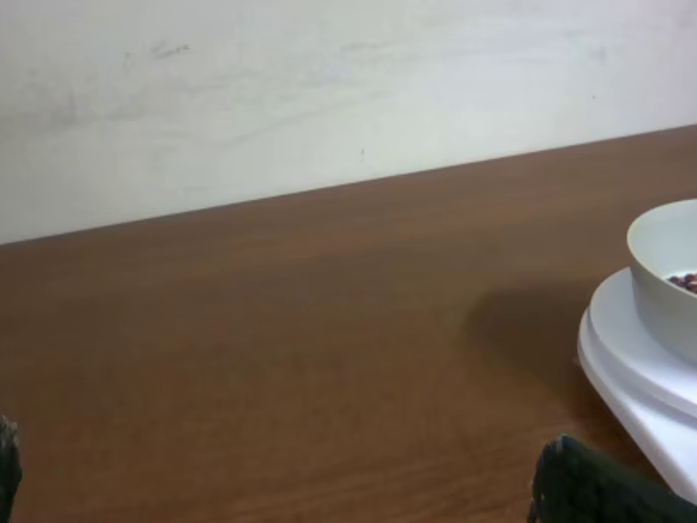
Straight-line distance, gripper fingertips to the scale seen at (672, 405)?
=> The gap is 25.4 centimetres.
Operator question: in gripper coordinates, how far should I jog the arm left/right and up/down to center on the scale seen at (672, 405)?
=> You'd move 18.6 centimetres right and 10.4 centimetres down.
